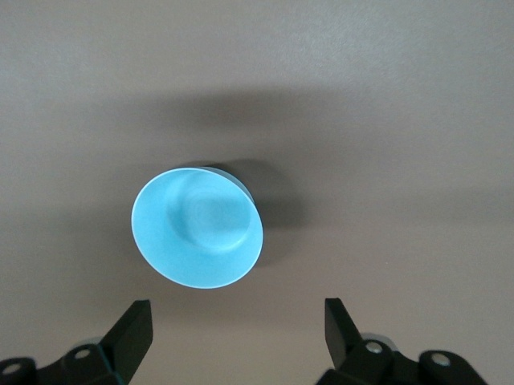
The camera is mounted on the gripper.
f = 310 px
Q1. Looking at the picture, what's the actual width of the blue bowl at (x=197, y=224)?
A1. 11.8 centimetres.

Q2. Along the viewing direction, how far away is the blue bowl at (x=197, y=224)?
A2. 32.4 centimetres.

